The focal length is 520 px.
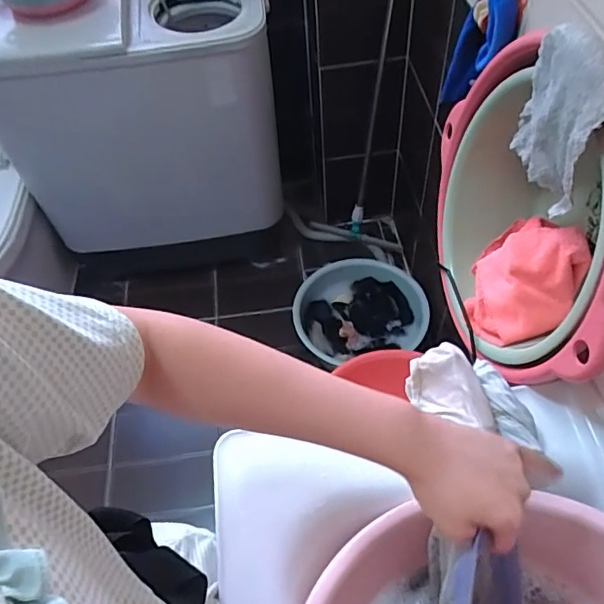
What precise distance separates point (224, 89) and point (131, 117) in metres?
0.29

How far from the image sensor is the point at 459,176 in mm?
701

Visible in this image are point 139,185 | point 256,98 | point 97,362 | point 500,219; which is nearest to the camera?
point 97,362

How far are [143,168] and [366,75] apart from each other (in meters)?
0.74

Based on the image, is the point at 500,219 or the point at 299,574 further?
the point at 500,219

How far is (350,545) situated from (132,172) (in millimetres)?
1489

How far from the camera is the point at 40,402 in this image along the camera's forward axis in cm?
25.4

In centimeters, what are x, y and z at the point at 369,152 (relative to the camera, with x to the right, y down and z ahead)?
(22.0, -48.3, 171.0)

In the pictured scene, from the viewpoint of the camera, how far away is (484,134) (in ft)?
2.12

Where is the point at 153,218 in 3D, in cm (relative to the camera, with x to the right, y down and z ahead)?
(-53.1, -29.7, 188.5)

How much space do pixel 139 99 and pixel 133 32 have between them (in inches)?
6.65

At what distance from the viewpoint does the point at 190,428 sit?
1613mm

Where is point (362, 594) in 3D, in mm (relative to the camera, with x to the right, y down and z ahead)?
(55, 267, 458)

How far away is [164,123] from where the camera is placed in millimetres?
1482

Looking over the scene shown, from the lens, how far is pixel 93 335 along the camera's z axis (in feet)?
0.98

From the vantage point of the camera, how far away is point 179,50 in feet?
4.04

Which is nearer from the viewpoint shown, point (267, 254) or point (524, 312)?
point (524, 312)

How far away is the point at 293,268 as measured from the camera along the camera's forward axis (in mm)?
1909

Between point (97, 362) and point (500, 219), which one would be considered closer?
point (97, 362)

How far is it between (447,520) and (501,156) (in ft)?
1.61

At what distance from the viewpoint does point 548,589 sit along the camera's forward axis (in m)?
0.48

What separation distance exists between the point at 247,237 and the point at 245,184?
227 mm

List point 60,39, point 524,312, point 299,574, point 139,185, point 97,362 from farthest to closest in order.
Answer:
point 139,185
point 60,39
point 524,312
point 299,574
point 97,362
